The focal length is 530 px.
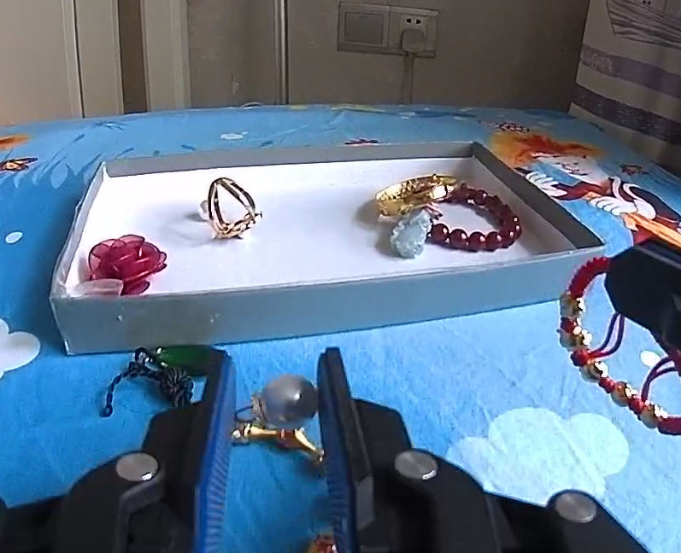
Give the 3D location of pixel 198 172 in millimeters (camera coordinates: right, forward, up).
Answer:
(-100, 361, 74)

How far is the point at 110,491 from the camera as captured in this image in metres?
0.07

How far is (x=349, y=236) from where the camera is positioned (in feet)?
1.09

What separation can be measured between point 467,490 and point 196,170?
329 millimetres

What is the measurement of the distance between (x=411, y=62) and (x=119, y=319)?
0.81 metres

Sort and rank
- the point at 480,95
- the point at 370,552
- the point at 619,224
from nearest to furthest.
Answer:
the point at 370,552, the point at 619,224, the point at 480,95

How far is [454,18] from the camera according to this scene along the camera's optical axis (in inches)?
33.07

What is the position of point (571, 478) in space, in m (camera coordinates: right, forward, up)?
(0.094, 0.187, -0.081)

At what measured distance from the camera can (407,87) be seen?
0.90 meters

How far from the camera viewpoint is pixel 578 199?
16.36 inches

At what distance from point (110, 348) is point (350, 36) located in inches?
30.82

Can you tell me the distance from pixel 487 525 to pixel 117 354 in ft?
0.67

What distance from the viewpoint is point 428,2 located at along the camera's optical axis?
2.703 ft

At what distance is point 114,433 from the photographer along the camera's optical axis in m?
0.19

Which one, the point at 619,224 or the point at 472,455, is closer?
the point at 472,455

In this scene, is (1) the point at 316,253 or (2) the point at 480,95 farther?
(2) the point at 480,95

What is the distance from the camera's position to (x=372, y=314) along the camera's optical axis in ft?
0.83

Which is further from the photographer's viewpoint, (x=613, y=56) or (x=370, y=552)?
(x=613, y=56)

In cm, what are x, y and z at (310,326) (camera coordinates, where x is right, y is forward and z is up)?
(-1.4, 24.8, -2.4)

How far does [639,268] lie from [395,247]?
19.8cm

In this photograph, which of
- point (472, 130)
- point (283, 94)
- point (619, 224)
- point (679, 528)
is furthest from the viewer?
point (283, 94)

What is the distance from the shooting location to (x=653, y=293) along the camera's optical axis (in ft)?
0.38
